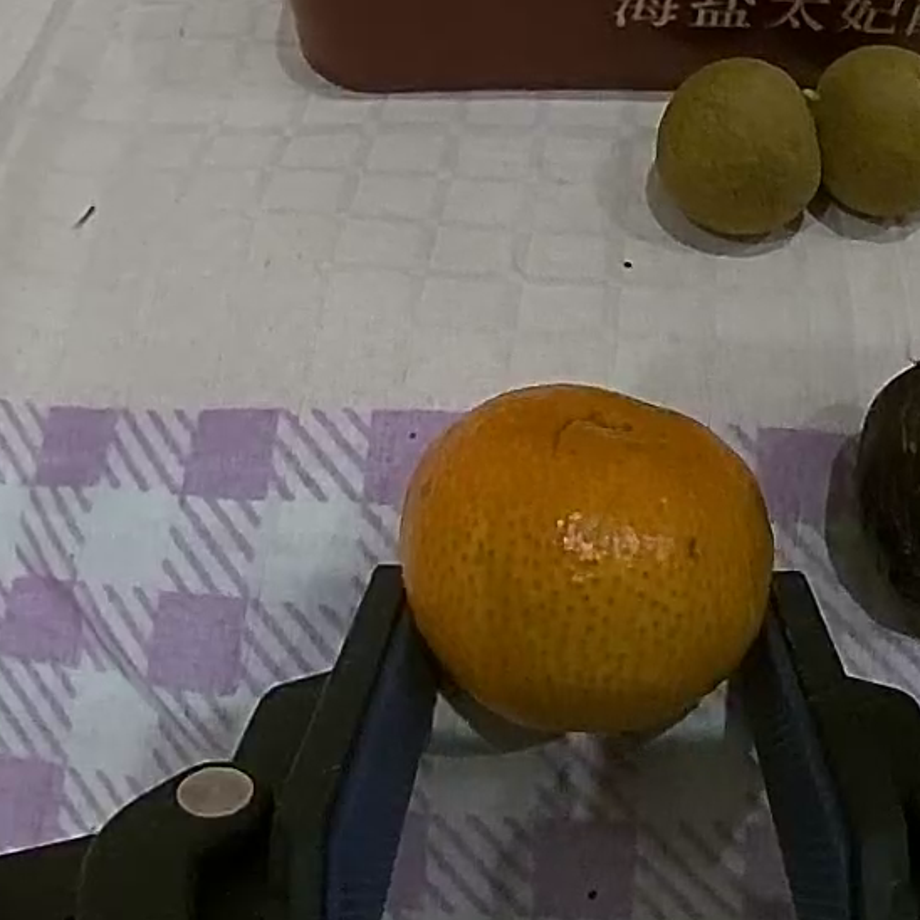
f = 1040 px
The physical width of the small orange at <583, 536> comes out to 3.8 cm.
